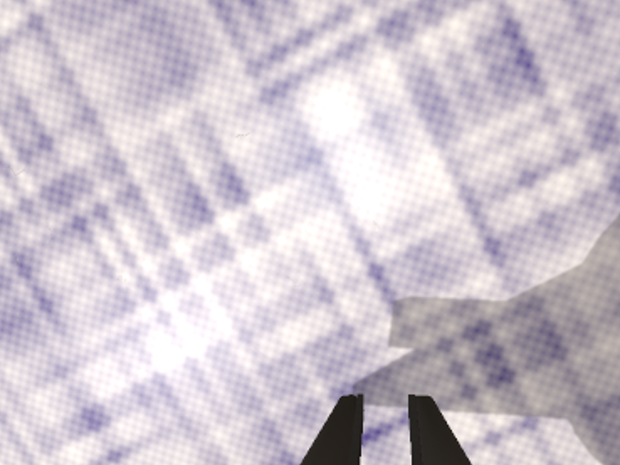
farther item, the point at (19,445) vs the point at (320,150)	The point at (19,445)
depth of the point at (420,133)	0.09m
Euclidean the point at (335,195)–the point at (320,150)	0.01m
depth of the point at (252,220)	0.10m
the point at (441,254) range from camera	0.09m
